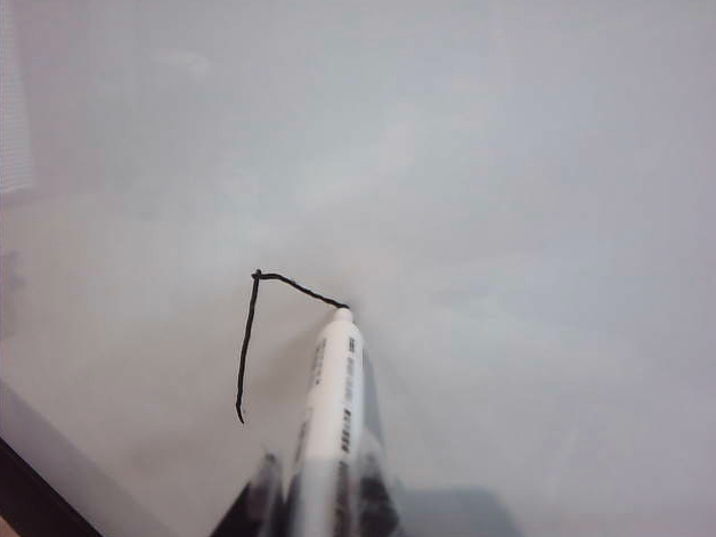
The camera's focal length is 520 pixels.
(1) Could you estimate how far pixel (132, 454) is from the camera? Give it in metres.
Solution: 0.314 m
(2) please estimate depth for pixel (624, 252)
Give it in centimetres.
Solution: 13.2 cm
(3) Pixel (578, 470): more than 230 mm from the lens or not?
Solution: no
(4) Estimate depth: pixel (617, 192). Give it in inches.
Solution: 5.1 in
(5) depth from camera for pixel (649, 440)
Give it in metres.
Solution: 0.138 m
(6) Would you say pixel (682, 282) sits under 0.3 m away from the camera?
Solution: yes
